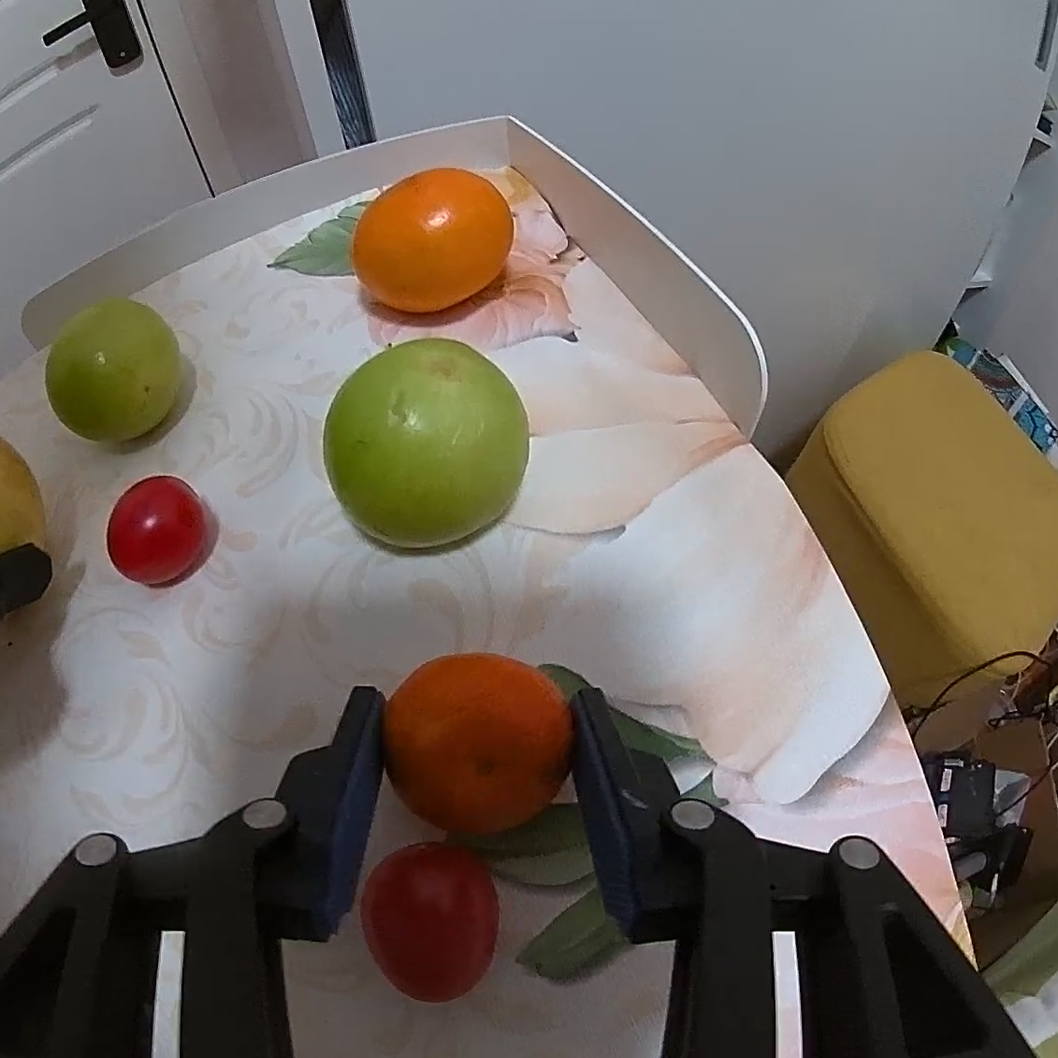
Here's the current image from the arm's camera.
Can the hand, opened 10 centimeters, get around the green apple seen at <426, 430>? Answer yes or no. yes
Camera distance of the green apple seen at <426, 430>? ~0.121 meters
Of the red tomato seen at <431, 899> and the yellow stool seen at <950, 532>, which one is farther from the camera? the yellow stool
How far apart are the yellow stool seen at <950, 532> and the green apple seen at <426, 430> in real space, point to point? ~0.635 meters
